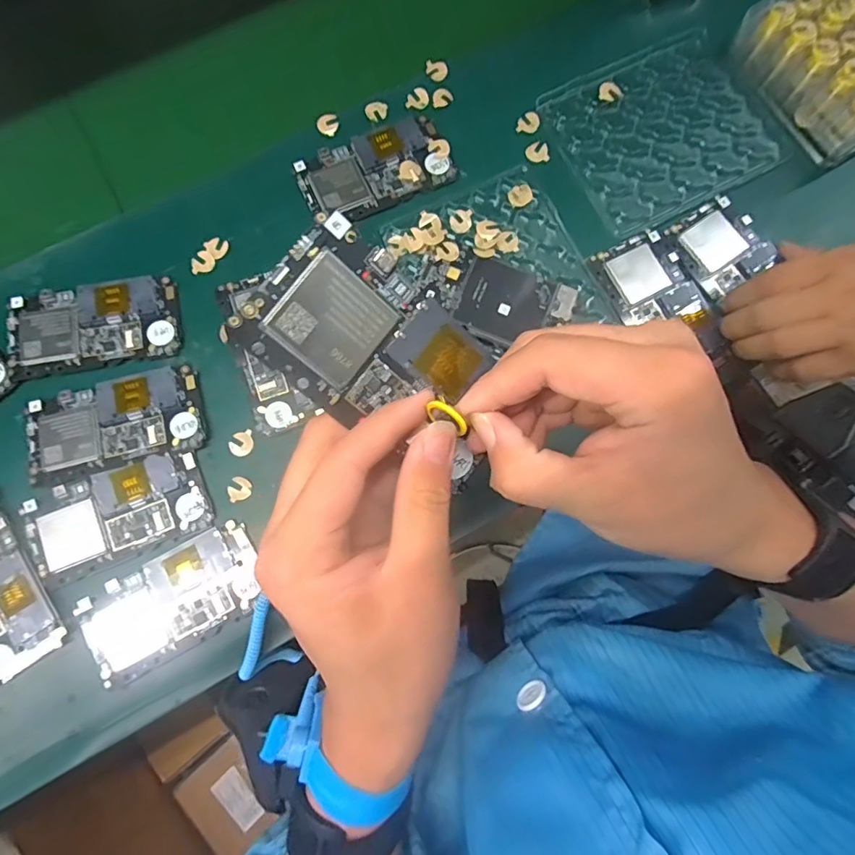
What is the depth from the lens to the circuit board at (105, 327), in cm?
39.0
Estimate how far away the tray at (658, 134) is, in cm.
43.0
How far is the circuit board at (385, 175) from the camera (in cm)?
41.9
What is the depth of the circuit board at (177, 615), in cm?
35.5
